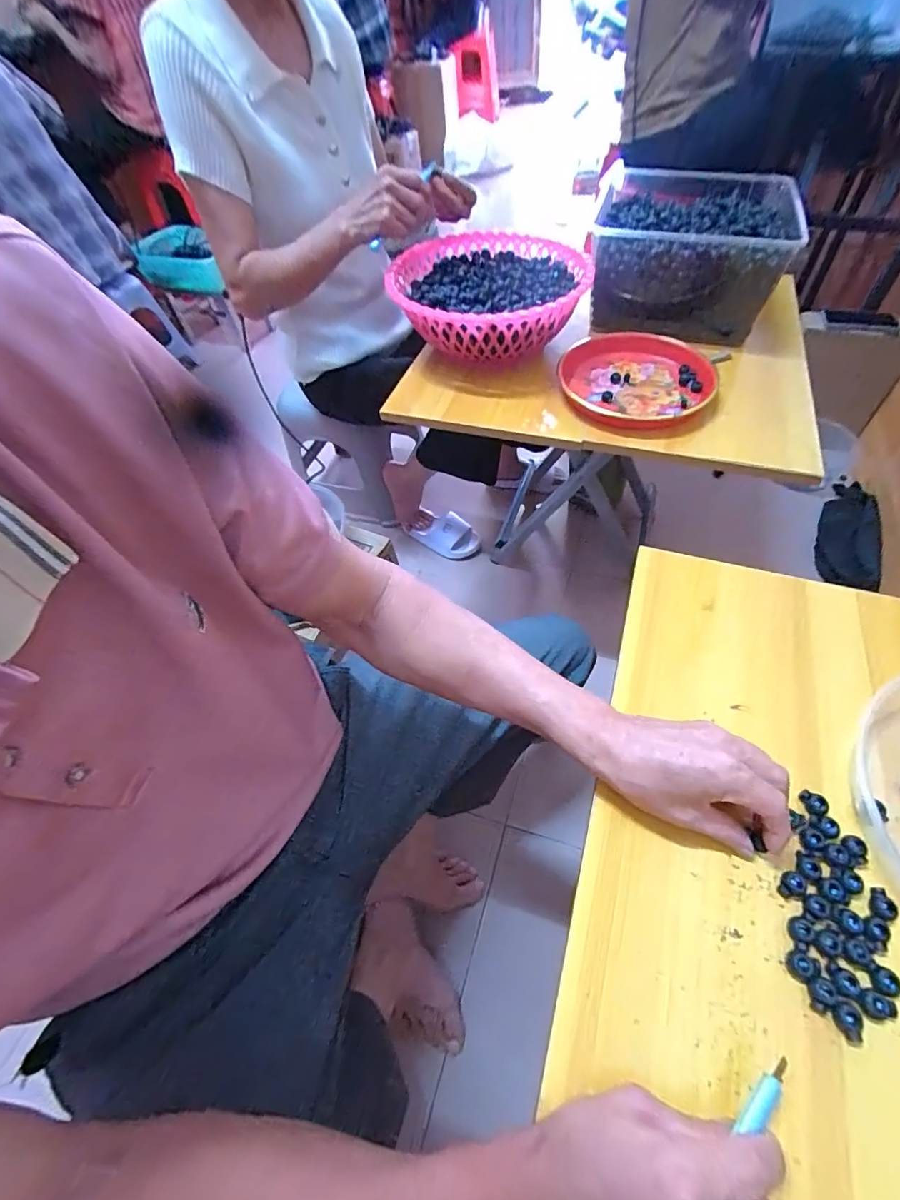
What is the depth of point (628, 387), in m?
0.658
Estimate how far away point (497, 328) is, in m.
0.673
